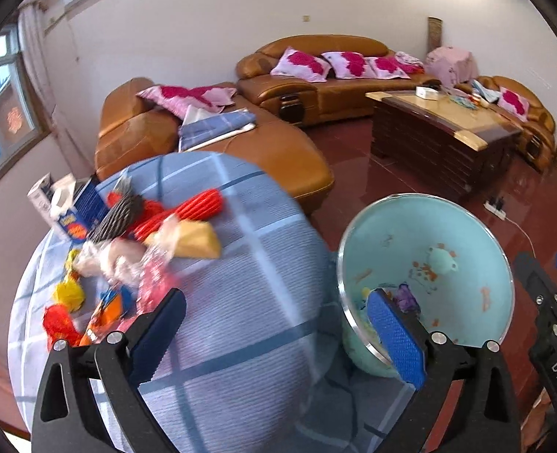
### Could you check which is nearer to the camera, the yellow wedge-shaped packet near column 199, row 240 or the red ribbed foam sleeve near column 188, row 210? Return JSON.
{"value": "yellow wedge-shaped packet"}

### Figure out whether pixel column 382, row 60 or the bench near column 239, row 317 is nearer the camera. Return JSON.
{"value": "bench near column 239, row 317"}

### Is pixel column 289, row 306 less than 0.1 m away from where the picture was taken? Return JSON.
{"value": false}

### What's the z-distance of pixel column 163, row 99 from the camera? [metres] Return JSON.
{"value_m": 1.06}

